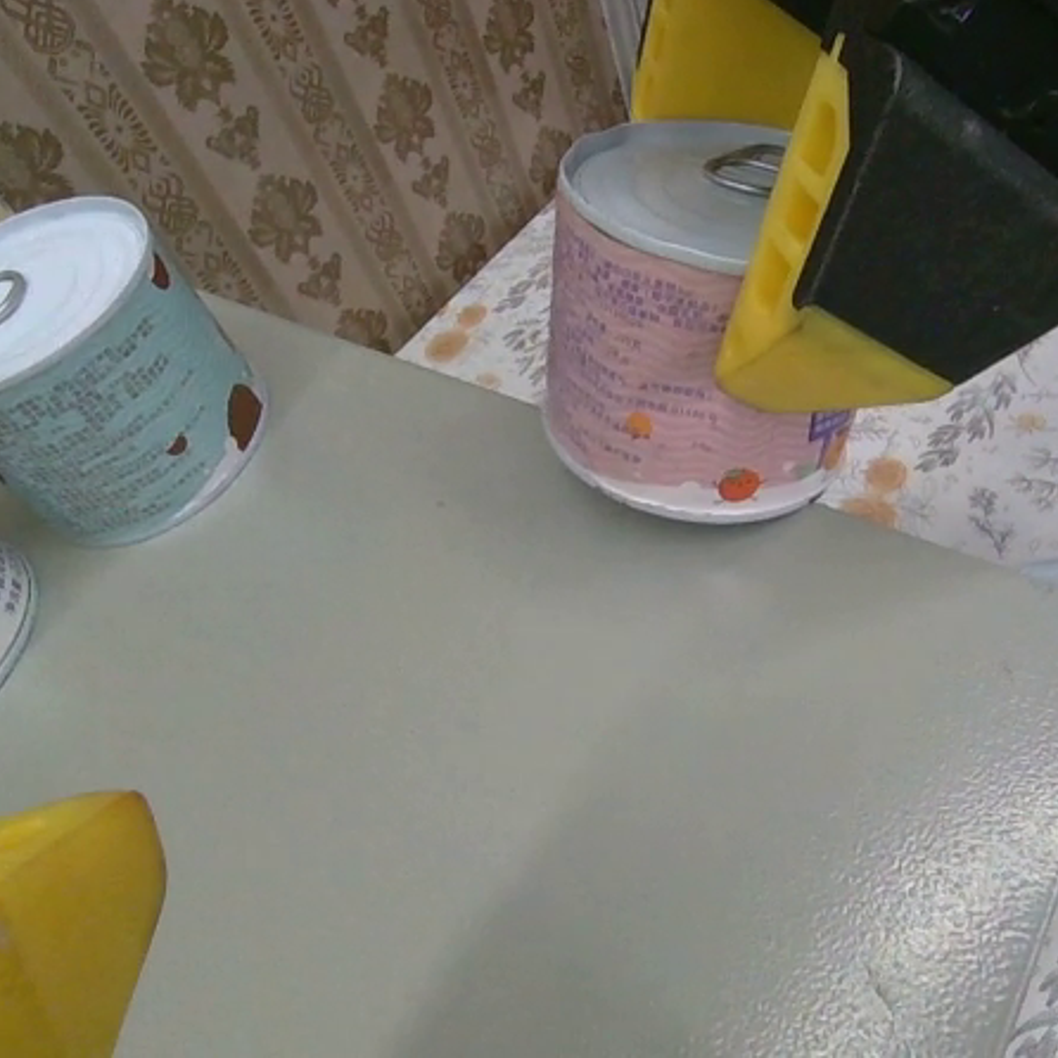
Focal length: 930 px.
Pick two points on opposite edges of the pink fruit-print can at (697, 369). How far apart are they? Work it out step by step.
Real span ≈ 9.1 cm
Edge pixels: (697, 122), (697, 520)
Span in pixels = 520 - 122 = 398 px
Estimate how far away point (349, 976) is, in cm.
17.2
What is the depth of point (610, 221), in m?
0.173
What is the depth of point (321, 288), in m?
0.771
